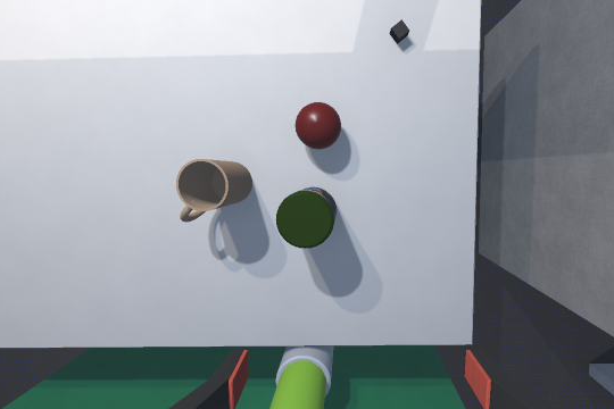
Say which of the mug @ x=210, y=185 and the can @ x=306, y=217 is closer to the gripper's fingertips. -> The can.
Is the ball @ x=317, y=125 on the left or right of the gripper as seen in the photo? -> Left.
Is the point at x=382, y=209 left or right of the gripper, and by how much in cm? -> Right: 6.1 cm.
